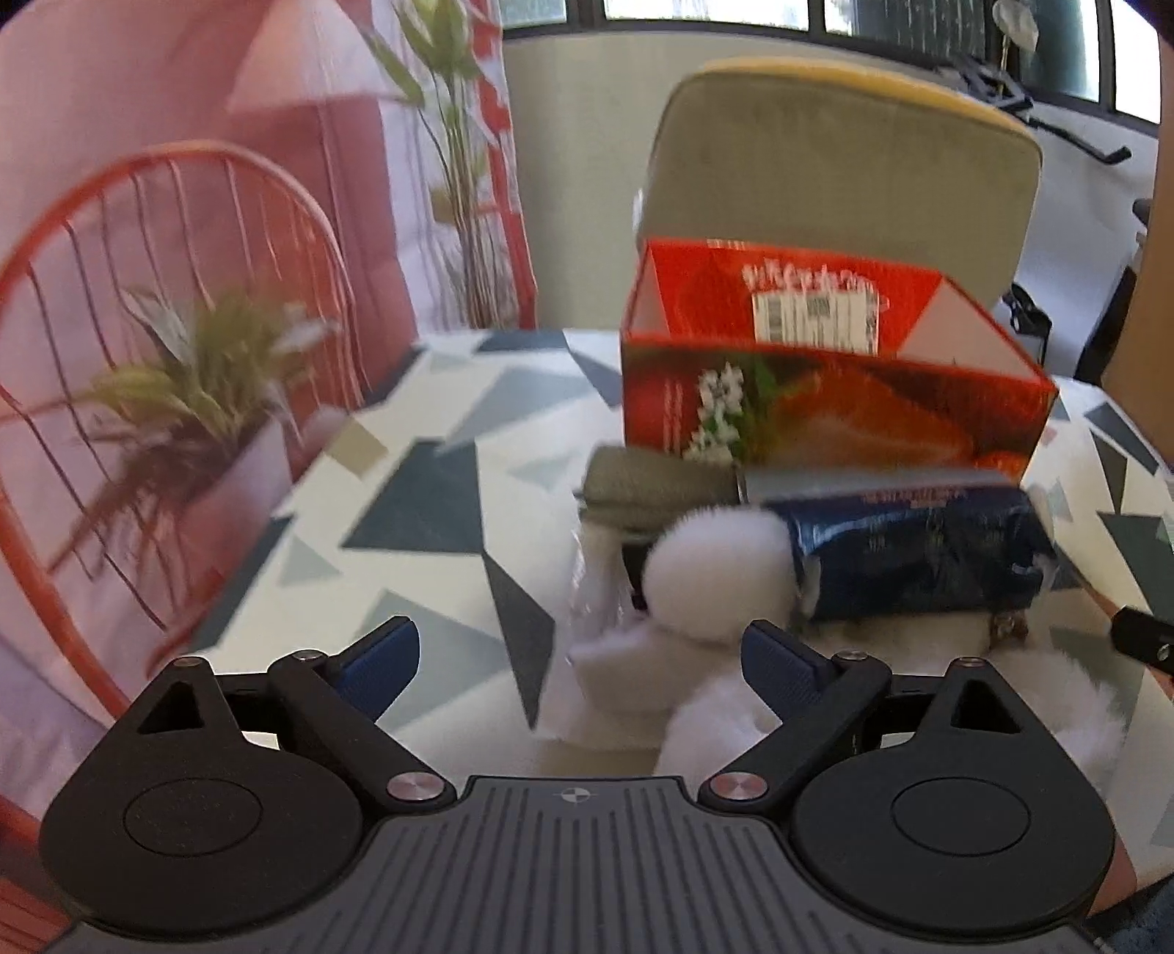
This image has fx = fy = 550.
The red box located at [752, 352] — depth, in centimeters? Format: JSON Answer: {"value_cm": 30.2}
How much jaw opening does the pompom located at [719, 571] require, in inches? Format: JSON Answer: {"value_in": 2.6}
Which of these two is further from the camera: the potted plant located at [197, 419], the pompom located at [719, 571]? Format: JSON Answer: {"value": "potted plant"}
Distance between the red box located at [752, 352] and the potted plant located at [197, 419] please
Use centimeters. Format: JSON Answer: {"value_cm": 38.7}
